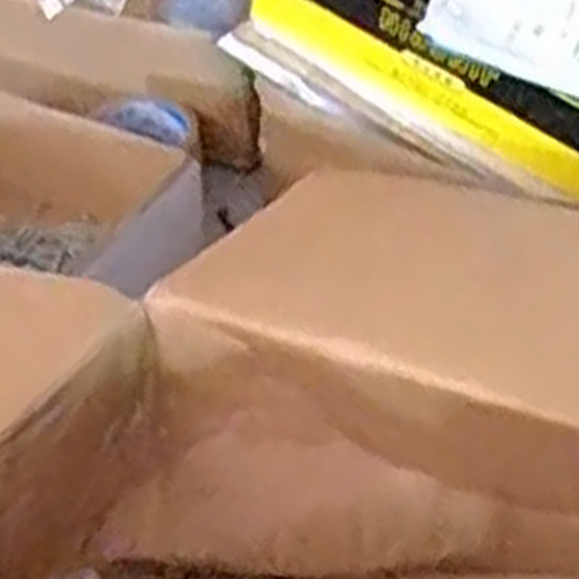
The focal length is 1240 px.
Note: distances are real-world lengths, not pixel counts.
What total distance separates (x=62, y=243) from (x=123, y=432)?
0.331 metres

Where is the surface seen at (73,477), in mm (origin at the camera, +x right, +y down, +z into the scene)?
(-104, 92, 607)

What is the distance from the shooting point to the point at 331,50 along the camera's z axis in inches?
34.46

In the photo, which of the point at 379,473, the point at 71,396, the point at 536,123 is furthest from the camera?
the point at 536,123

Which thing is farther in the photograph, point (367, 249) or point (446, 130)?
point (446, 130)

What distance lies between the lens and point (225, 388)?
615 mm

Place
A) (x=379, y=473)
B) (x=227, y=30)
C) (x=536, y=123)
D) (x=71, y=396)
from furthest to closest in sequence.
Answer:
1. (x=227, y=30)
2. (x=536, y=123)
3. (x=379, y=473)
4. (x=71, y=396)

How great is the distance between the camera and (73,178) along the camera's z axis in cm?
99.5

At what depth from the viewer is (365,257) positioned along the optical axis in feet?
2.109

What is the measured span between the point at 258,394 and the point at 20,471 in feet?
0.398

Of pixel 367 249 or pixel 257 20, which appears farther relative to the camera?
pixel 257 20

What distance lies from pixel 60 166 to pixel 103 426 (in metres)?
0.419

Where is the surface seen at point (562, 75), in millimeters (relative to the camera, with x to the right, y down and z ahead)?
(163, -128, 742)

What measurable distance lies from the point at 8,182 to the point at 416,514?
19.38 inches

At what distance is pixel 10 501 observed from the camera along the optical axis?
22.46 inches

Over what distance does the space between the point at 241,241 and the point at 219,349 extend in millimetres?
77

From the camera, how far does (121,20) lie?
0.931 m

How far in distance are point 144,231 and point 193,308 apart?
24.9 centimetres

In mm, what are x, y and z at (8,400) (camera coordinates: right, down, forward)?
(-119, 48, 535)

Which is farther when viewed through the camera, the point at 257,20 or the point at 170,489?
the point at 257,20

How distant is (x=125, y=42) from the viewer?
0.939 m

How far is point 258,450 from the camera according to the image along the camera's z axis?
0.629m

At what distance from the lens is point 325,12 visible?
2.866ft
